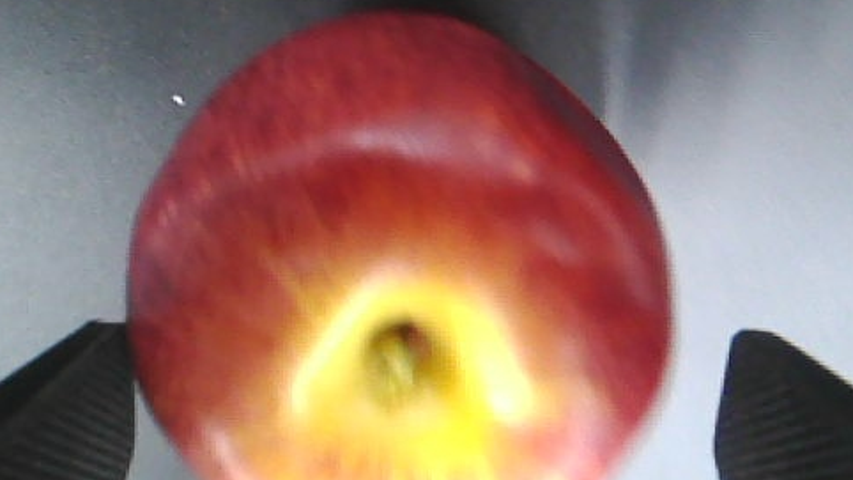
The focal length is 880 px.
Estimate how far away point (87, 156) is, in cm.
17.8
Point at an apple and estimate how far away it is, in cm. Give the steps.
Location: (399, 284)
Opposite edges: (183, 136), (615, 460)
Span in the image = sqrt((615 - 183)**2 + (460 - 136)**2) = 540 px
Physical span ~ 7.1 cm
Distance from the camera = focal length * physical span / span in the image = 880 * 7.1 / 540 = 11.6 cm
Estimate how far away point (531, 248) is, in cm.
10.6
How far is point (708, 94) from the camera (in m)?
0.175
